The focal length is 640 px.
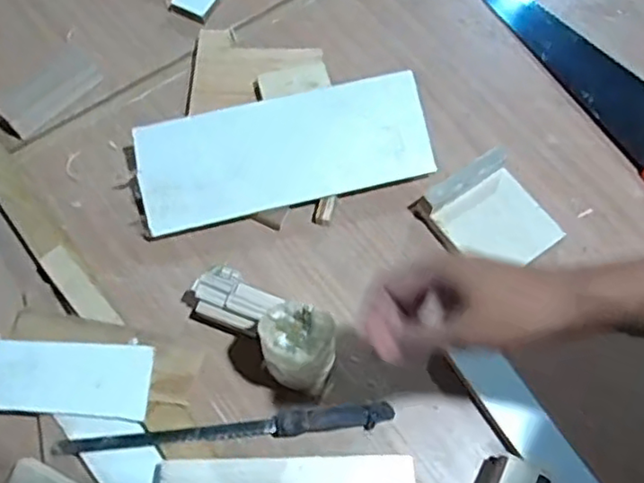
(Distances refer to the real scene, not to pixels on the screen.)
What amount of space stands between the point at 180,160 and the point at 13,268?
0.662ft

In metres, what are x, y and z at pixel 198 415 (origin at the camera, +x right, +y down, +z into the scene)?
(-0.115, 0.162, 0.598)

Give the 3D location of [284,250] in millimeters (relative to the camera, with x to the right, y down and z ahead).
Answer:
(-40, 10, 680)

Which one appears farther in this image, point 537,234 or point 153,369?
point 537,234

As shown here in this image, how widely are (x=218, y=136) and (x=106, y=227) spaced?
0.155m

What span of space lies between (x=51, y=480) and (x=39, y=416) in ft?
0.219

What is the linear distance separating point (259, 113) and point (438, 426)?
1.224 feet

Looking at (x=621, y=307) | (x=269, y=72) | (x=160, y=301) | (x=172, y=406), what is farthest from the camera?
(x=269, y=72)

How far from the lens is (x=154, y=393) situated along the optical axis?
594 millimetres

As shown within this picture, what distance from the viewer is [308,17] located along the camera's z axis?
804 mm

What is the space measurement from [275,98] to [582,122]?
36.2cm

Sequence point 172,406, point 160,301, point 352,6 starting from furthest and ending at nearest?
point 352,6, point 160,301, point 172,406

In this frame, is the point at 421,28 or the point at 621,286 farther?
the point at 421,28

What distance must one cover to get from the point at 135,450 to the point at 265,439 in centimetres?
11.7

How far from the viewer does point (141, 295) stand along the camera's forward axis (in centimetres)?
66.0

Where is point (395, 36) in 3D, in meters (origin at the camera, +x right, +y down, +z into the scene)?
(0.093, -0.258, 0.796)

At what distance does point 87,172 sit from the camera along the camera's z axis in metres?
0.719

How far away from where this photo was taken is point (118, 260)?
67.6 centimetres

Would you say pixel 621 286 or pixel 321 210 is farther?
pixel 321 210

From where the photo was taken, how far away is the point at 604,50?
78.8 cm

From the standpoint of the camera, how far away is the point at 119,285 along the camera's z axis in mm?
663

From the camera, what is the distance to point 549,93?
0.753 meters

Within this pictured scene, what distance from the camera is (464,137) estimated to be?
0.735 metres
